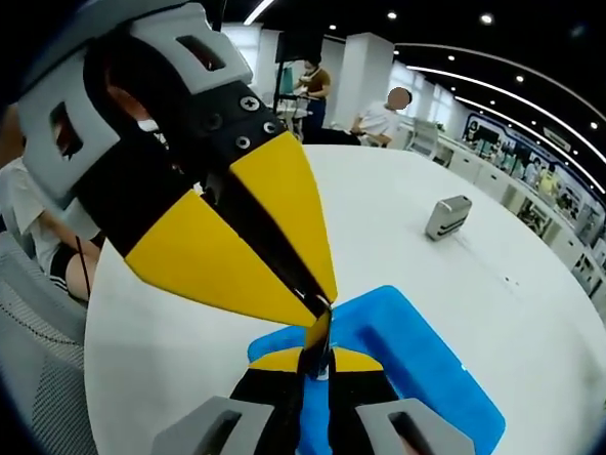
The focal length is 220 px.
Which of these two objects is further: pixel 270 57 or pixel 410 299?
pixel 270 57

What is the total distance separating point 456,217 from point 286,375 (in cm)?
36.0

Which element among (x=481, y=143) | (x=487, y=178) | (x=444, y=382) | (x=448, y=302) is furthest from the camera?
(x=481, y=143)

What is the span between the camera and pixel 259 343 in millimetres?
113

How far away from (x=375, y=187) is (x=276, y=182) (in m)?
0.450

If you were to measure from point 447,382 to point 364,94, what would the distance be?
3.647m

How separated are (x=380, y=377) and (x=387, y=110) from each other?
6.970ft

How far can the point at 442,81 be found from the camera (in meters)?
3.463

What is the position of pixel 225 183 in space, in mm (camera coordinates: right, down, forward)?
(-19, -11, 50)

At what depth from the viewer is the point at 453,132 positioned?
13.297 feet

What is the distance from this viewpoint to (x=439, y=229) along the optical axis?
295 mm

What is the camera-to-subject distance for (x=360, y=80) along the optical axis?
8.772 feet

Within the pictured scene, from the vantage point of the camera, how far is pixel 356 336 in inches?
6.75

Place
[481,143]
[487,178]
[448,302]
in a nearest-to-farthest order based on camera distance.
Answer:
[448,302] → [487,178] → [481,143]

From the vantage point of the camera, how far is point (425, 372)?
12.2cm

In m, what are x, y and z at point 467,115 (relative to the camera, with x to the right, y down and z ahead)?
(4.168, -3.033, 3.853)

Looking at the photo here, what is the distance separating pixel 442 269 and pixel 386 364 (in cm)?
18.2

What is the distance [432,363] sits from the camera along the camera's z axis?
4.65 inches

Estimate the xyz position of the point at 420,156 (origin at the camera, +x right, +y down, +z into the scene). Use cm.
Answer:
(54.1, -34.3, 87.2)

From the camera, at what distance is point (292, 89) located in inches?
57.54

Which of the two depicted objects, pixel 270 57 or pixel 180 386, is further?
pixel 270 57

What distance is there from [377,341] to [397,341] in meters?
0.021

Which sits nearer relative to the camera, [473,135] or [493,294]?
[493,294]
